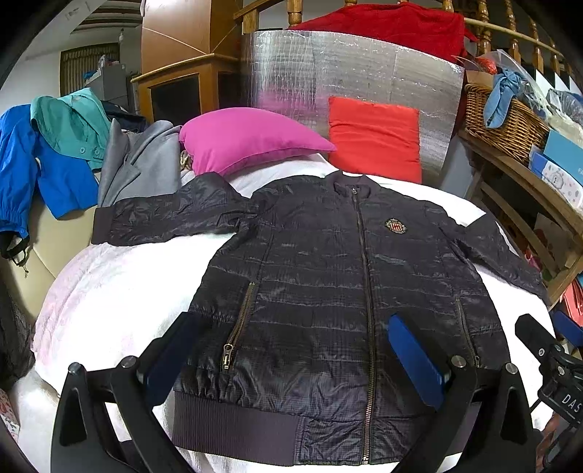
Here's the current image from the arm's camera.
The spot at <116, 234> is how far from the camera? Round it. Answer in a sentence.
Measured from the camera, the spot at <116, 234> is 16 in away.
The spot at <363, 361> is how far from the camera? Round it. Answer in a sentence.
Measured from the camera, the spot at <363, 361> is 9 in away.
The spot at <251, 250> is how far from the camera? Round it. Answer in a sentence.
Measured from the camera, the spot at <251, 250> is 15 in away.
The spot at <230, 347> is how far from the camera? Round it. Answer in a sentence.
Measured from the camera, the spot at <230, 347> is 9 in away.
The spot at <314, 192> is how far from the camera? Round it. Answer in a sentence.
Measured from the camera, the spot at <314, 192> is 21 in away.
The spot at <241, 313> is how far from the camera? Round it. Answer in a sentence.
Measured from the camera, the spot at <241, 313> is 11 in away.
